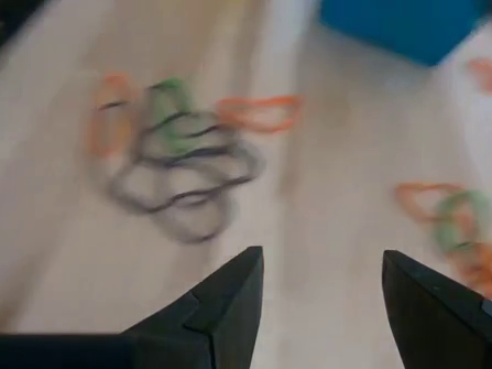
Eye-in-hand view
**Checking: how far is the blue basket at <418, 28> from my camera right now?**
40.7 centimetres

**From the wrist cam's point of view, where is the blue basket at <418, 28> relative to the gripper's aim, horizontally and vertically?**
right 13.4 centimetres; up 9.7 centimetres

